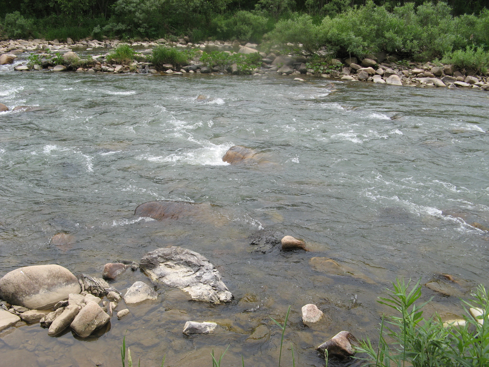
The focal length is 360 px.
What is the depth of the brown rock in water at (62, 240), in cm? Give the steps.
Edge pixels: (51, 239), (73, 239)
True size ≈ 31.5 cm
Size in the image = 73 - 51 = 22 px
Distance = focal length * true size / size in the image = 360 * 31.5 / 22 = 515.5 cm
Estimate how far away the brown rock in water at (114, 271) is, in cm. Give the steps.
Edge pixels: (103, 267), (130, 266)
True size ≈ 31.4 cm
Size in the image = sqrt((130 - 103)^2 + (267 - 266)^2) = 27 px
Distance = focal length * true size / size in the image = 360 * 31.4 / 27 = 418.7 cm
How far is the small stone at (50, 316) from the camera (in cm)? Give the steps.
Edge pixels: (42, 326), (62, 306)
True size ≈ 26.6 cm
Size in the image = sqrt((62 - 42)^2 + (326 - 306)^2) = 28 px
Distance = focal length * true size / size in the image = 360 * 26.6 / 28 = 342.0 cm
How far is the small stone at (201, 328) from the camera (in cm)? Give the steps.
Edge pixels: (183, 328), (215, 328)
True size ≈ 30.5 cm
Size in the image = 215 - 183 = 32 px
Distance = focal length * true size / size in the image = 360 * 30.5 / 32 = 343.1 cm
